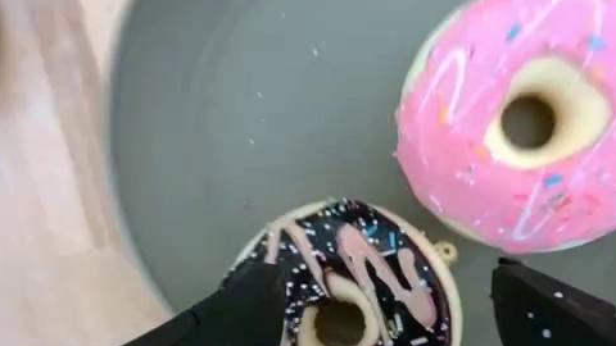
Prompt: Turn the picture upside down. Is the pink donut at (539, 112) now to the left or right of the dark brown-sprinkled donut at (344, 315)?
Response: Left.

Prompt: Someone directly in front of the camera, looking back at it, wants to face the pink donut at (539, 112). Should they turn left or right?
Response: Left.

